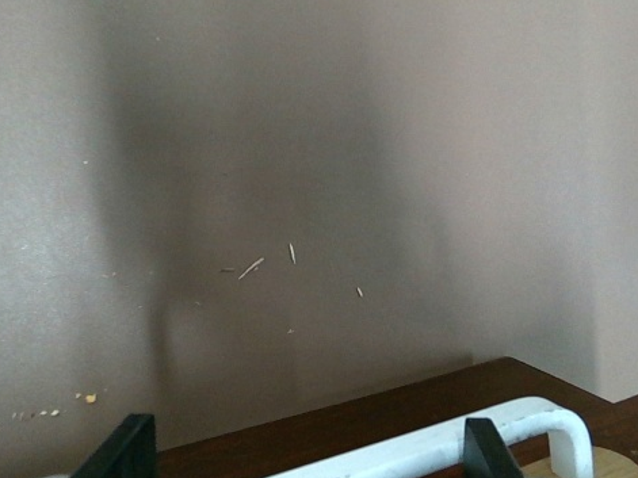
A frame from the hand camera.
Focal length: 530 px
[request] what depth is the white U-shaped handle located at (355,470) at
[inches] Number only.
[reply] 5.9
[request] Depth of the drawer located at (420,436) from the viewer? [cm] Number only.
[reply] 16.3
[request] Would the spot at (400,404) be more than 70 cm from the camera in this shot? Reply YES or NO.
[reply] NO.
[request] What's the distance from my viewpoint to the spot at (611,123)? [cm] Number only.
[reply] 35.7
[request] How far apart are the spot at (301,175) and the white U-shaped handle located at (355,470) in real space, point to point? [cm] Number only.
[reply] 17.2
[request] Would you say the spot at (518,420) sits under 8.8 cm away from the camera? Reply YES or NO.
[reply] NO.
